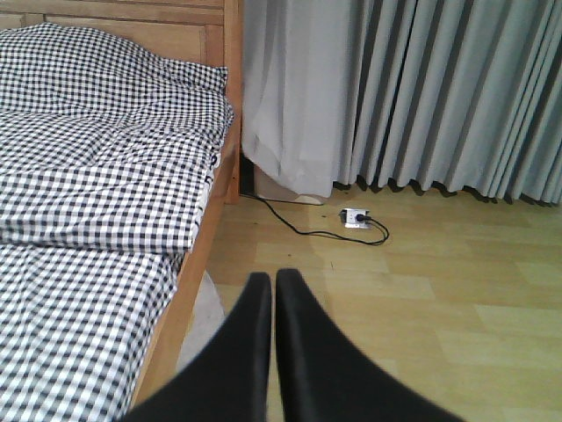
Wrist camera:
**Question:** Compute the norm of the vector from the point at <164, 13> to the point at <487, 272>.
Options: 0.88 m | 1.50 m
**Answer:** 1.50 m

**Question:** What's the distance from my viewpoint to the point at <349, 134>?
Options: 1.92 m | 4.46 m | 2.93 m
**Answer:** 1.92 m

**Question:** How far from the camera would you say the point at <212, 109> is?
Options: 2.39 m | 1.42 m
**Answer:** 1.42 m

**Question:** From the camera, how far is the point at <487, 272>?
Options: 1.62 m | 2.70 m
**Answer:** 1.62 m

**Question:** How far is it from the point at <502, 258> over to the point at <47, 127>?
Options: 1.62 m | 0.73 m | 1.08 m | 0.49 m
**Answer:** 1.62 m

